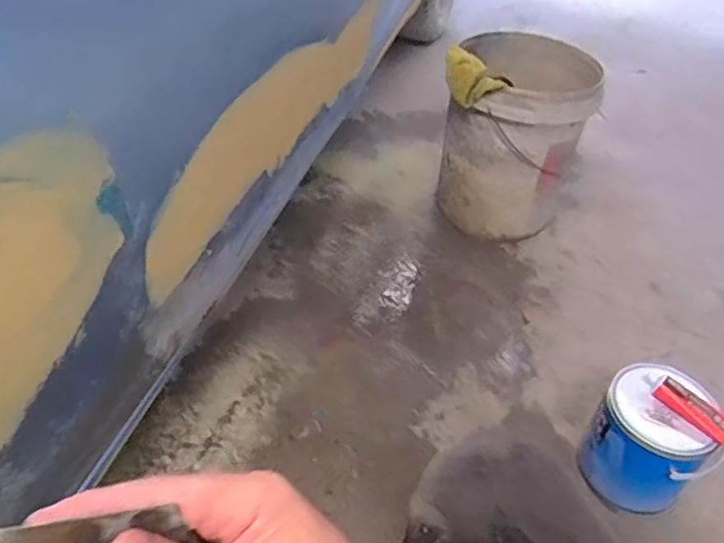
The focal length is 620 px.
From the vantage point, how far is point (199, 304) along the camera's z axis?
2.539 ft

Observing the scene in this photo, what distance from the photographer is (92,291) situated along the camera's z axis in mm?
506

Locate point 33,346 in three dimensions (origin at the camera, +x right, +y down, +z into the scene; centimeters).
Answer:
(-23.9, 5.4, 45.4)

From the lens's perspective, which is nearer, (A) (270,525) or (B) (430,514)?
(A) (270,525)

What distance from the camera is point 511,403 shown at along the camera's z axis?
3.570 ft

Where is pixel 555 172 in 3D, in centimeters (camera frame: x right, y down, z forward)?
(43.0, -21.9, 138.9)

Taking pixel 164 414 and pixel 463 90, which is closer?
pixel 164 414

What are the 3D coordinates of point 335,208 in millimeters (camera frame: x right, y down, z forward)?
(-62, -145, 1438)

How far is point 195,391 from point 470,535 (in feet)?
2.308

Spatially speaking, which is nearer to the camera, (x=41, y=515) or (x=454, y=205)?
(x=41, y=515)

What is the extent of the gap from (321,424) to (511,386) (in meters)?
0.344

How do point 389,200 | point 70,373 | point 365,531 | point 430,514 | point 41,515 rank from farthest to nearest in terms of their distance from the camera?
point 389,200, point 365,531, point 70,373, point 430,514, point 41,515

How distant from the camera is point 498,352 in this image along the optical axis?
1138mm

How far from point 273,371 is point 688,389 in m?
0.650

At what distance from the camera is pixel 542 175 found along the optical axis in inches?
50.18

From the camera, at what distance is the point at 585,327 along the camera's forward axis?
117.6 centimetres

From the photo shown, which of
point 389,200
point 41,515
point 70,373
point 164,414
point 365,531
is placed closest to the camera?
point 41,515

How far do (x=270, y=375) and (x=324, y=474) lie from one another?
21.6cm

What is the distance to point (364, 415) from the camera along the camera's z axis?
103.9 cm

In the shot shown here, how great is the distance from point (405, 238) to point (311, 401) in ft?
1.594

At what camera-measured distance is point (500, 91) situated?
117.2cm

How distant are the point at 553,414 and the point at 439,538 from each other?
68.7 cm

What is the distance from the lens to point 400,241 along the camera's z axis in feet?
4.594
